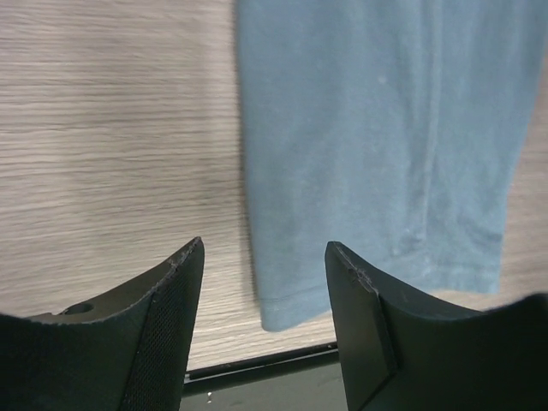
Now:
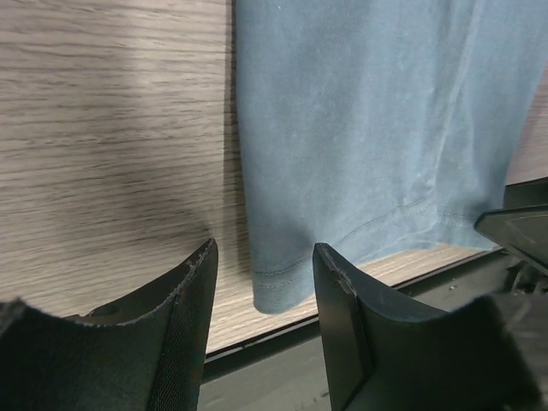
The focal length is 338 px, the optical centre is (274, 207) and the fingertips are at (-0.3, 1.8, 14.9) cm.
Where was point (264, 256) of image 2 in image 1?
[268, 285]
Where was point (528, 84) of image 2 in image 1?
[508, 153]
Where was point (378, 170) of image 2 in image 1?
[364, 226]
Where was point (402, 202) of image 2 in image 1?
[392, 252]
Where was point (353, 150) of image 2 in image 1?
[337, 211]
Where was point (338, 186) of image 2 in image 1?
[326, 239]
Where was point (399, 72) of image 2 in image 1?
[373, 153]
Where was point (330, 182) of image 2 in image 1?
[318, 235]
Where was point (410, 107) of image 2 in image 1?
[388, 178]
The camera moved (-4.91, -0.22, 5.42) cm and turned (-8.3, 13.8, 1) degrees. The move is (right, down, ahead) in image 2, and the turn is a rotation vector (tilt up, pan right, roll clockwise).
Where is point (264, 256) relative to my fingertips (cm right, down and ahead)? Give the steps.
Match in image 1: (268, 285)
Lens distortion: small
Without the rotation = (268, 285) rotated by (8.3, -13.8, -1) degrees = (187, 237)
Shift in x = 187 - 264 = -77 px
Pixels from centre = 187 - 274 = -87 px
Depth = (focal length · move right - pixels from centre · move ahead) / shift = (338 · (-4.91) - (-87) · 5.42) / (-77) = (-1659.58 - (-471.54)) / (-77) = -1188.04 / (-77) = 15.4 cm
Right of the camera = (x - centre x) · depth / focal length = (264 - 274) · 15.4 / 338 = -0.5 cm
Down from the camera = (y - centre y) · depth / focal length = (256 - 207) · 15.4 / 338 = 2.2 cm
Offset = (right, down, depth) - fingertips = (-0.5, 2.2, 15.4) - (-0.3, 1.8, 14.9) = (-0.2, 0.4, 0.5) cm
Would the fingertips close on that exact spot? yes
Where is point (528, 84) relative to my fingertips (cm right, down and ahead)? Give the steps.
Match in image 1: (508, 153)
Lens distortion: small
Without the rotation = (508, 153) rotated by (8.3, -13.8, -1) degrees = (407, 108)
Shift in x = 407 - 528 = -121 px
Pixels from centre = 407 - 274 = 133 px
Depth = (focal length · move right - pixels from centre · move ahead) / shift = (338 · (-4.91) - 133 · 5.42) / (-121) = (-1659.58 - 720.86) / (-121) = -2380.44 / (-121) = 19.7 cm
Right of the camera ≈ 15.1 cm
Down from the camera ≈ -7.3 cm
Offset = (right, down, depth) - fingertips = (15.1, -7.3, 19.7) - (-0.3, 1.8, 14.9) = (15.4, -9.1, 4.8) cm
Would the fingertips close on that exact spot? no
